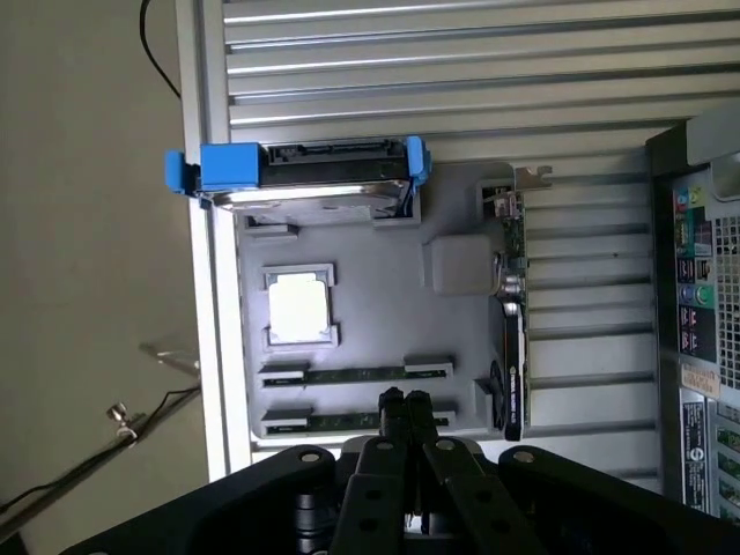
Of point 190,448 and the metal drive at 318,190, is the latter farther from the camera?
No
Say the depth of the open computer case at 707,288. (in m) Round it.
About 0.31 meters.
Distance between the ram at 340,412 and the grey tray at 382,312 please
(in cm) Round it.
Straight line: 9 centimeters.
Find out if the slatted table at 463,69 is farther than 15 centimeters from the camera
Yes
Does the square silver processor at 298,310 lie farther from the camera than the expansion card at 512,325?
Yes
